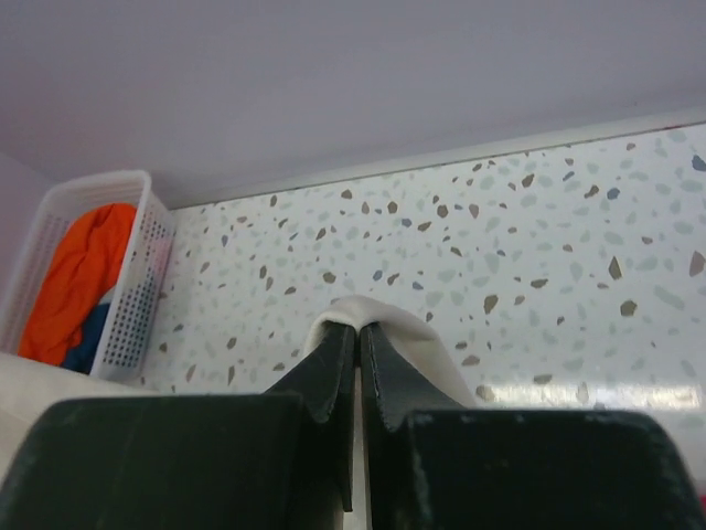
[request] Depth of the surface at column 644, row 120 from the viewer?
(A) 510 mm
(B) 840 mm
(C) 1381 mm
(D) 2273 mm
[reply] A
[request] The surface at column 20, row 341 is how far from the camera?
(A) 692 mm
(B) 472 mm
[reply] A
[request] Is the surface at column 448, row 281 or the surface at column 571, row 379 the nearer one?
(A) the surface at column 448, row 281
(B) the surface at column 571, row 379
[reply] B
